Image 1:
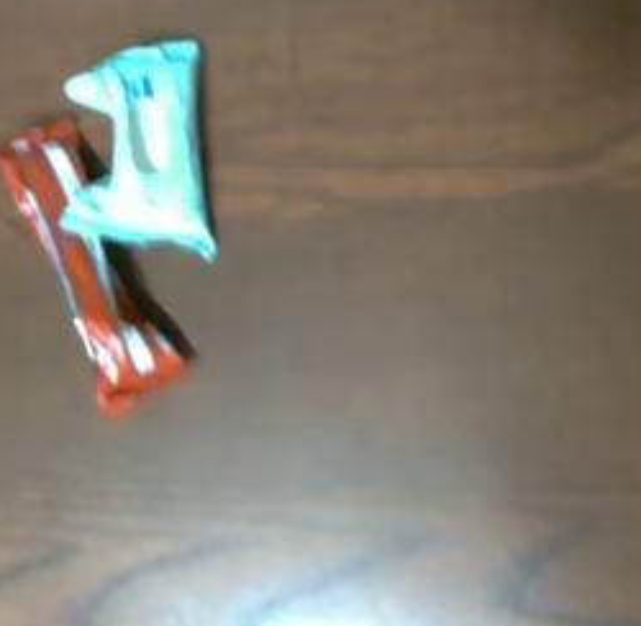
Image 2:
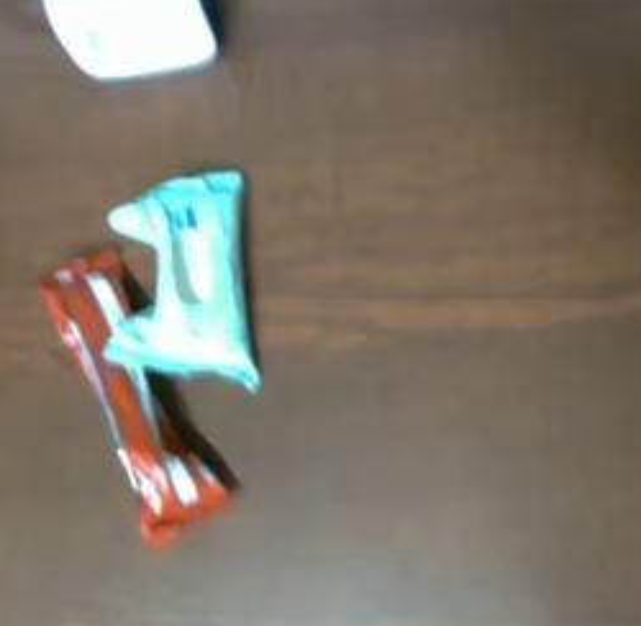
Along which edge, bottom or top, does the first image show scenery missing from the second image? bottom
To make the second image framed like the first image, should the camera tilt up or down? down
